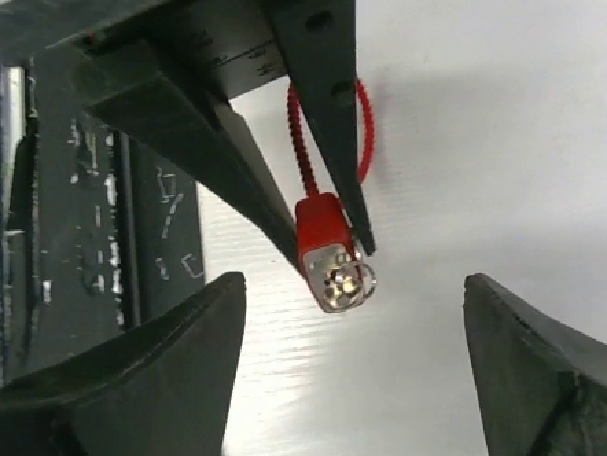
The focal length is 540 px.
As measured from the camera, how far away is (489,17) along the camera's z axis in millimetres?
287

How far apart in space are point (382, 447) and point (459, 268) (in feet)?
0.31

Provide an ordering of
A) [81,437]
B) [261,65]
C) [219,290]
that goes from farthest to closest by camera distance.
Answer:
[261,65] → [219,290] → [81,437]

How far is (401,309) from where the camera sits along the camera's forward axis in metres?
0.27

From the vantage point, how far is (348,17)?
128 millimetres

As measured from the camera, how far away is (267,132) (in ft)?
0.95

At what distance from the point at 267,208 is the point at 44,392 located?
0.387 ft

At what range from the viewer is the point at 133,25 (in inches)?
4.92

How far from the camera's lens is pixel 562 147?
10.58 inches

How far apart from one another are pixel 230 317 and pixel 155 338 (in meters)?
0.04

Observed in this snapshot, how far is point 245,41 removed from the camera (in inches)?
6.26

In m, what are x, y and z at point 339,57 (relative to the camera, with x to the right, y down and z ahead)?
(0.010, -0.046, 0.143)

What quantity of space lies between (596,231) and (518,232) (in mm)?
40

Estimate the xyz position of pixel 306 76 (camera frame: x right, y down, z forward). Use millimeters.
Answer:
(1, -41, 146)

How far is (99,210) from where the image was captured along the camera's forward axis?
29.2 centimetres

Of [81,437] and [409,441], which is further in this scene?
[409,441]

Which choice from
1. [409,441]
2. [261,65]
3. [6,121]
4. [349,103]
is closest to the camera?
[349,103]

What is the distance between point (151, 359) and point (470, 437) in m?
0.21

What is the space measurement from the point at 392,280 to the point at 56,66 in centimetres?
22.0

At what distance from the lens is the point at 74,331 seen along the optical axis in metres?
0.28

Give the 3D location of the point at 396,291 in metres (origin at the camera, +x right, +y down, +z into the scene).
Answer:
(0.047, 0.032, 0.267)

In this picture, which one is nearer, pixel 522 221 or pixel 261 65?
pixel 261 65

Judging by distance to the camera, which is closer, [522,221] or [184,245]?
[522,221]
